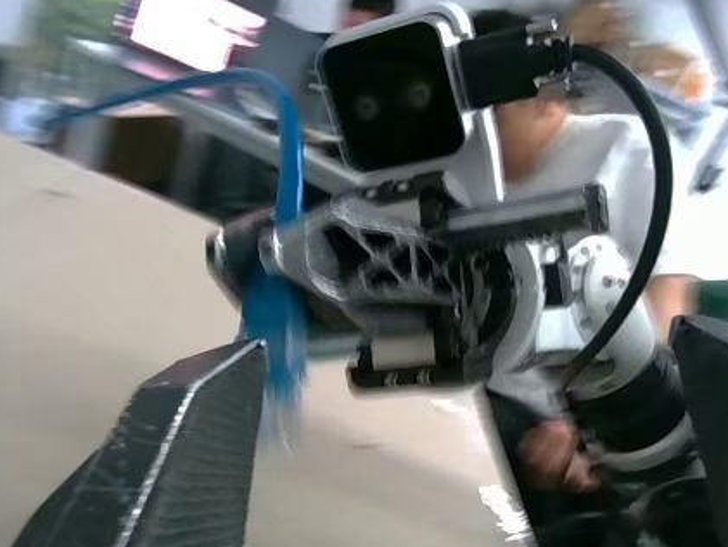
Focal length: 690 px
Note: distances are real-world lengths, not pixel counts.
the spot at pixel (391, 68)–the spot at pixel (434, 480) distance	28 cm
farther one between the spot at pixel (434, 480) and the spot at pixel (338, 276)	the spot at pixel (434, 480)
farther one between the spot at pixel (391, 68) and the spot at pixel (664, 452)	the spot at pixel (664, 452)
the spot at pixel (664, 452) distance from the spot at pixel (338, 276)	20 cm
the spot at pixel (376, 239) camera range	19 cm
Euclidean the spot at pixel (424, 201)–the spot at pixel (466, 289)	3 cm
